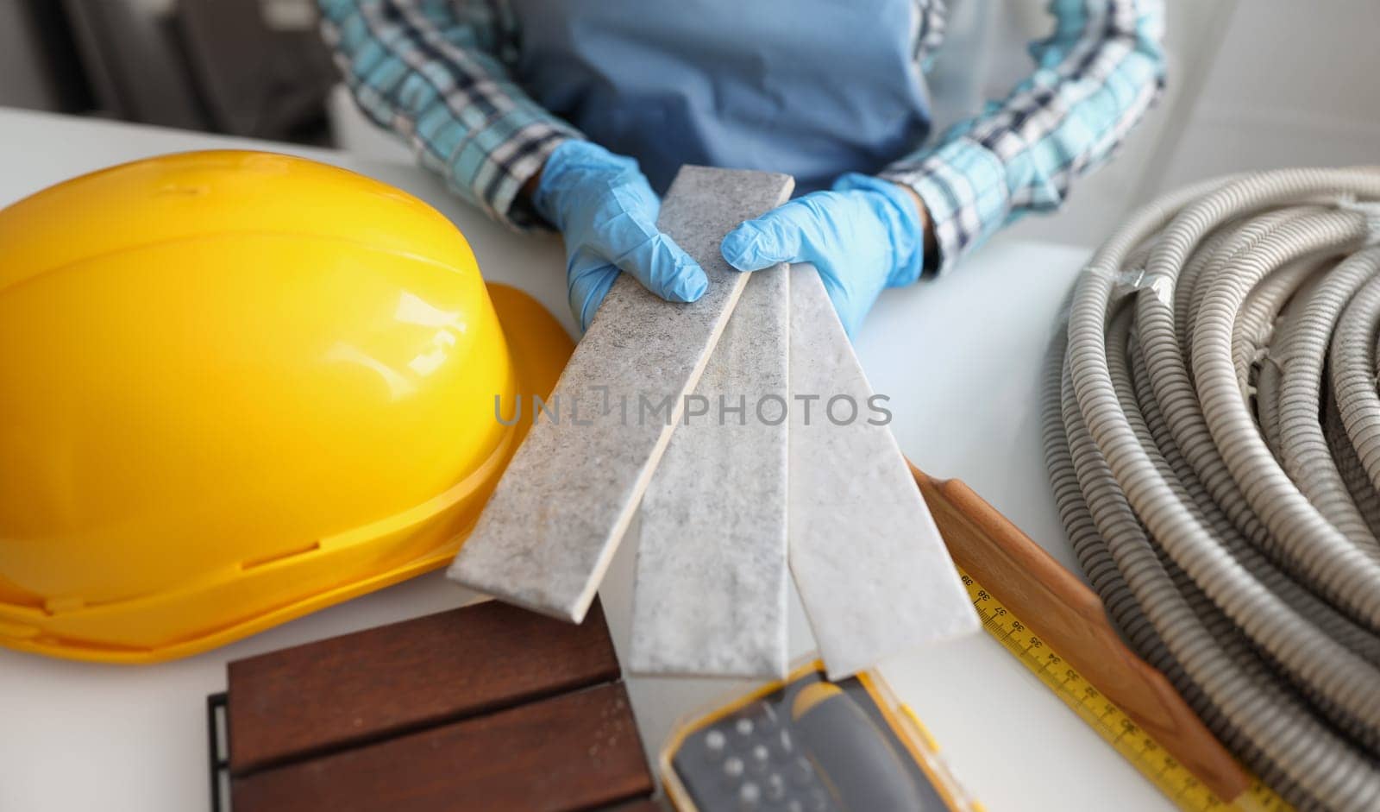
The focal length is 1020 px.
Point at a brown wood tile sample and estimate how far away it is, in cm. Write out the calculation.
Pixel: (404, 680)
Endpoints: (231, 717), (607, 638)
Apparent size = √((607 − 231)² + (717 − 638)²) = 384 px
Real size ≈ 17.7 cm
Depth = focal length × real size / apparent size = 1020 × 17.7 / 384 = 47.0 cm
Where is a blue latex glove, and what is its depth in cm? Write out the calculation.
Pixel: (839, 241)
Endpoints: (724, 241), (924, 242)
Apparent size = √((924 − 724)² + (242 − 241)²) = 200 px
Real size ≈ 12.5 cm
Depth = focal length × real size / apparent size = 1020 × 12.5 / 200 = 63.8 cm
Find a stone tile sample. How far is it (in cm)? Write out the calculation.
Pixel: (611, 412)
Endpoints: (508, 598), (749, 172)
Apparent size = √((749 − 508)² + (598 − 172)²) = 489 px
Real size ≈ 24.7 cm
Depth = focal length × real size / apparent size = 1020 × 24.7 / 489 = 51.5 cm
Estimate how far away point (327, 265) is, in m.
0.488
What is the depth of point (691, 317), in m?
0.559
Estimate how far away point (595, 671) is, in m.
0.470
